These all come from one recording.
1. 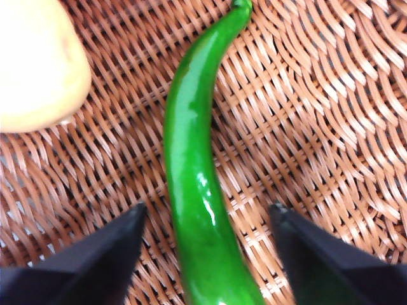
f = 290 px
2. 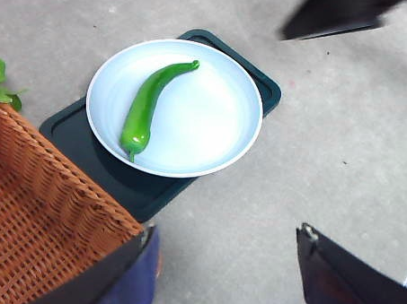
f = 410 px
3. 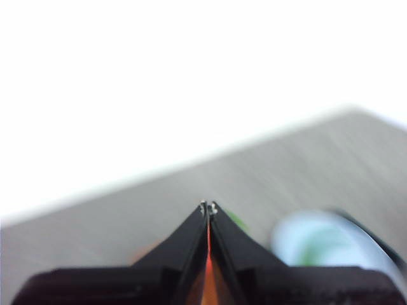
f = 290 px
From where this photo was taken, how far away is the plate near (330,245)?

578 millimetres

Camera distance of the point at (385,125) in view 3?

943 millimetres

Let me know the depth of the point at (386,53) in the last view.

1062 millimetres

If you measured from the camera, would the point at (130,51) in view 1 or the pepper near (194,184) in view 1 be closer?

the pepper near (194,184) in view 1

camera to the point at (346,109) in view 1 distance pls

136 millimetres

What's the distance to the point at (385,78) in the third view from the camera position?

1130 millimetres

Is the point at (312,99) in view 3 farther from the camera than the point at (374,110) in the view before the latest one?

yep

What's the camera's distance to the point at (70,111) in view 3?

624 millimetres

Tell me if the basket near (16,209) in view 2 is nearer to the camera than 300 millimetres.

nope

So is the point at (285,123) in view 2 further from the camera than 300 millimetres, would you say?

yep

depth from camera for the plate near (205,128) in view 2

487 millimetres

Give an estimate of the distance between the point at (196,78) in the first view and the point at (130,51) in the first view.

48 millimetres

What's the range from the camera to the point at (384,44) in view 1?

117 millimetres

